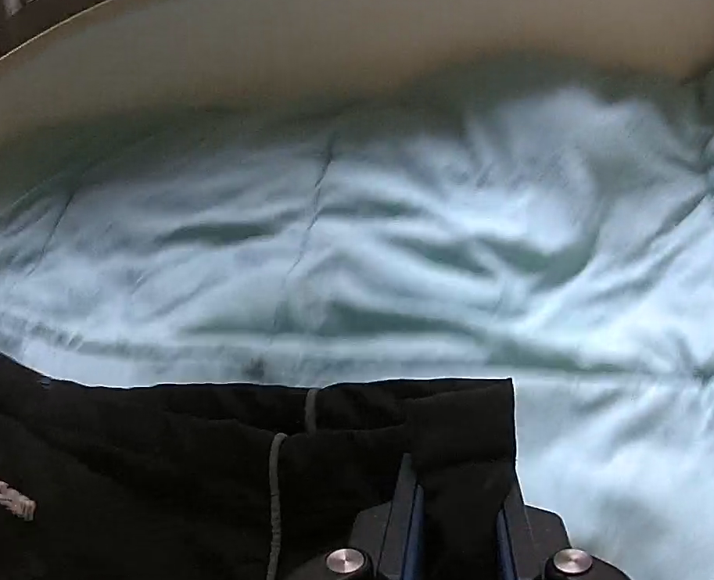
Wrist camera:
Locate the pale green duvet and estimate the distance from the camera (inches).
697,327, 9.7 inches

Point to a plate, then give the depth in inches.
not in the image

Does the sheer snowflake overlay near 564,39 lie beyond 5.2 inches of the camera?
not visible

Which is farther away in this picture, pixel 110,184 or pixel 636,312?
pixel 110,184

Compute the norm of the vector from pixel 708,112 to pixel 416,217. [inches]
11.7 inches

